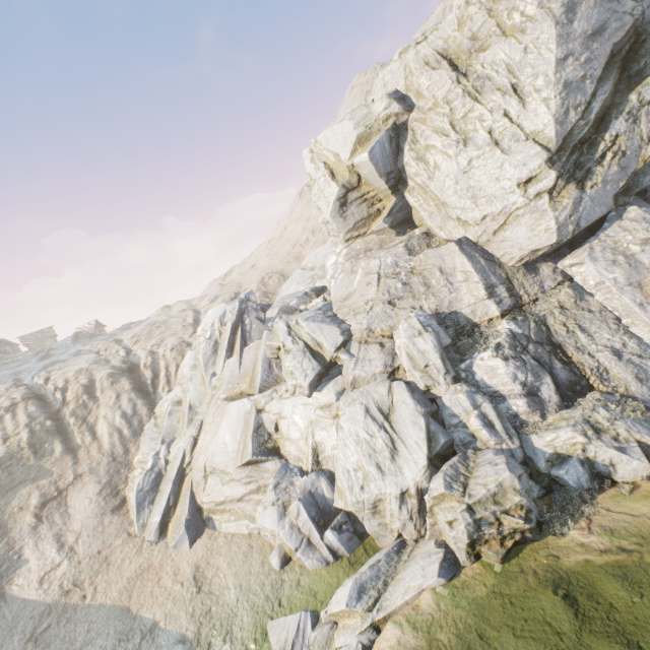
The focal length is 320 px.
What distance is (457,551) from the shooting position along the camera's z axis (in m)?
11.0

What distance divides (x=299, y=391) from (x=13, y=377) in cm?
4443

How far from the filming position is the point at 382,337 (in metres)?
18.6

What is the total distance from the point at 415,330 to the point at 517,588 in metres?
10.2

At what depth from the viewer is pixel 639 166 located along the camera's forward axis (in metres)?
15.9

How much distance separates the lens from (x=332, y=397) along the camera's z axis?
18250mm

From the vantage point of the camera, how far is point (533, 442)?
42.7 feet

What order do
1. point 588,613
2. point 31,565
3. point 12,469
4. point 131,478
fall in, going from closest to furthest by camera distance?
point 588,613 → point 31,565 → point 131,478 → point 12,469

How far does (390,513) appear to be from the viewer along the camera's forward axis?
13.1 m

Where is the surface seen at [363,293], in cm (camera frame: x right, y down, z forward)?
(242, -203, 2064)

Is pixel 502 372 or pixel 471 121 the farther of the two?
pixel 471 121

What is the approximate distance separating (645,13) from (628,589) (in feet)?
81.0

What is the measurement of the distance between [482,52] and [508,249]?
10202mm

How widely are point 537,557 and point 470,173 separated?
17243 millimetres

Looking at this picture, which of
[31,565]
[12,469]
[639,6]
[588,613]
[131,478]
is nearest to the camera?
[588,613]

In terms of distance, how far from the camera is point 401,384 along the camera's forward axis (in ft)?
53.3

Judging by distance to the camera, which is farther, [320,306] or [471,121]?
[320,306]

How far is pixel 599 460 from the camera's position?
11516 mm

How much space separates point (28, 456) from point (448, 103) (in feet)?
122

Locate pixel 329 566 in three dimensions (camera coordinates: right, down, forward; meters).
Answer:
(0.19, 10.09, 13.59)

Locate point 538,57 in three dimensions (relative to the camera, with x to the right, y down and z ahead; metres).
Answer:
(9.96, -12.47, 15.15)

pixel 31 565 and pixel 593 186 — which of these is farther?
pixel 31 565

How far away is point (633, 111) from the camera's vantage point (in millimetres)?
15383
